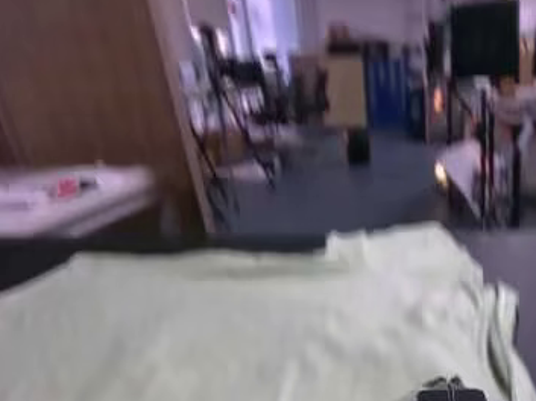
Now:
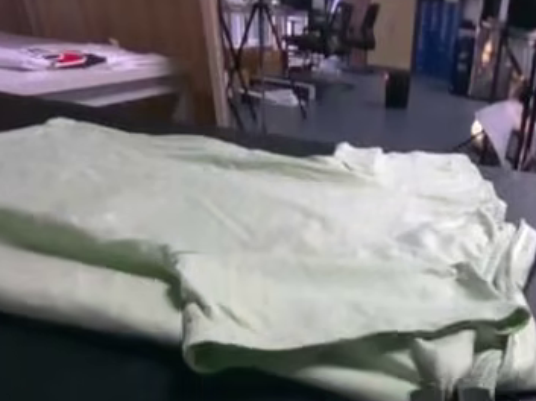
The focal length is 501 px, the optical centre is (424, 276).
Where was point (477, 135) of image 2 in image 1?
[442, 182]
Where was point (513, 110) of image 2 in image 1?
[472, 150]
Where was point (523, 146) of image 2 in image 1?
[486, 184]
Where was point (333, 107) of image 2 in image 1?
[298, 172]
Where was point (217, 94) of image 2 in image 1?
[200, 193]
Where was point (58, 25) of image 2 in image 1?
[40, 152]
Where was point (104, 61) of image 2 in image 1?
[95, 183]
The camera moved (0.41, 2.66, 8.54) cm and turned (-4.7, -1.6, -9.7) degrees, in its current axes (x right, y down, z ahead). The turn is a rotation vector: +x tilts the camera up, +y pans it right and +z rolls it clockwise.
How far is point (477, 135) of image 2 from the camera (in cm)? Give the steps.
Match in image 1: (442, 182)
Lens distortion: small
With the camera's turn undone = (442, 182) rotated by (4.7, 1.6, 9.7) degrees = (476, 144)
Shift in y = 144 - 135 = 9 px, too small to triangulate
Depth ≈ 373.4 cm
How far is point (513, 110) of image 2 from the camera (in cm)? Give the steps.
Match in image 1: (472, 150)
Lens distortion: small
With the camera's turn undone = (472, 150) rotated by (4.7, 1.6, 9.7) degrees = (512, 116)
Shift in y = 116 - 110 = 6 px, too small to triangulate
Depth ≈ 326.7 cm
